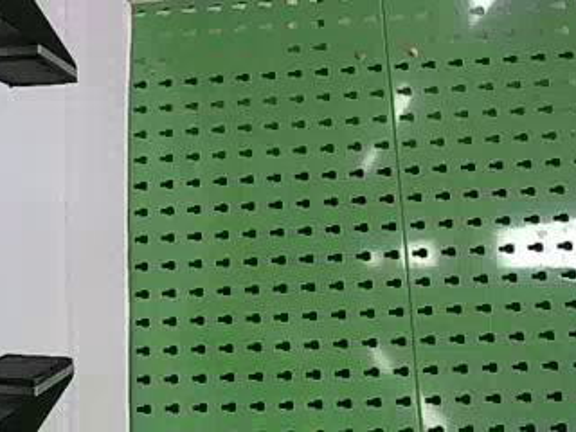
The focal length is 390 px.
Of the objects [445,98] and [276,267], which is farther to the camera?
[445,98]

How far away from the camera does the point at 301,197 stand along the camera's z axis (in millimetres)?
714

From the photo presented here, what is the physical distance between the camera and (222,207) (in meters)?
0.720

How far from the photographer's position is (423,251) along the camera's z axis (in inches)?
27.96

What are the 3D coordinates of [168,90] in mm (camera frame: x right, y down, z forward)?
(-233, -242, 737)

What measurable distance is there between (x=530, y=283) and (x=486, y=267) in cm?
7.7

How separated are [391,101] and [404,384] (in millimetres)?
506

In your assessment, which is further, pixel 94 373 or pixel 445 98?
pixel 445 98

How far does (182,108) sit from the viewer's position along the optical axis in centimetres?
73.2

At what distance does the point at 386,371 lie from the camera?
26.61 inches

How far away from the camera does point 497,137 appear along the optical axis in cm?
74.1

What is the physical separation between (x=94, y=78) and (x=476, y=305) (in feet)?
2.468

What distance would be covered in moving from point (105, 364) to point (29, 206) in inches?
11.36

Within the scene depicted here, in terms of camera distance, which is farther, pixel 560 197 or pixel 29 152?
pixel 560 197

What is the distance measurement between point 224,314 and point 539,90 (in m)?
0.707

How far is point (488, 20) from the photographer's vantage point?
0.771m

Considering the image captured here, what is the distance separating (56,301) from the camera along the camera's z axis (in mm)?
494

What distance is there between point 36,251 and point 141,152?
1.002 ft

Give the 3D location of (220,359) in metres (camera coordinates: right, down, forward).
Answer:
(-0.119, 0.251, 0.671)

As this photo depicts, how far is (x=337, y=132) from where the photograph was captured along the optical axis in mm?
733

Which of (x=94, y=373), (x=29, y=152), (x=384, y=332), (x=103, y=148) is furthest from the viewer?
(x=384, y=332)

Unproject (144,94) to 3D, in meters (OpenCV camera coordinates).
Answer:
(-0.278, -0.236, 0.734)

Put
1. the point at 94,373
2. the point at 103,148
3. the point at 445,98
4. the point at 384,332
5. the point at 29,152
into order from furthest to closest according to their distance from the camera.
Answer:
1. the point at 445,98
2. the point at 384,332
3. the point at 103,148
4. the point at 94,373
5. the point at 29,152
